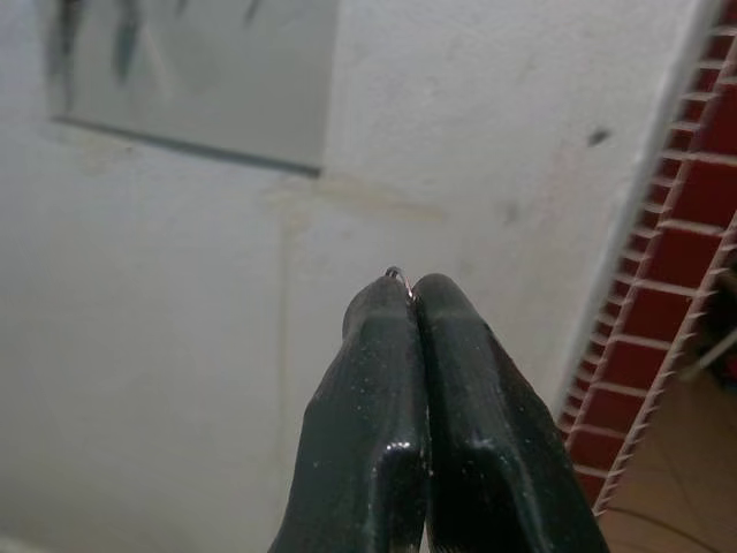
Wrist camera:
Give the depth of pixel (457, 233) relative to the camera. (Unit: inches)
I'd say 15.6 inches.
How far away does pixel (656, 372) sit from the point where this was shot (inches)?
Its depth is about 14.0 inches.
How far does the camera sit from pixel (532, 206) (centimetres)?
Around 37.4 centimetres.
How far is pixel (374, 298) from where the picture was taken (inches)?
Around 3.3 inches.
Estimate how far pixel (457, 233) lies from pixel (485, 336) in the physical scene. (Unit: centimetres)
Close to 33.1 centimetres.
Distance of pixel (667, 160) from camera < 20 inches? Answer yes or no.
Yes.
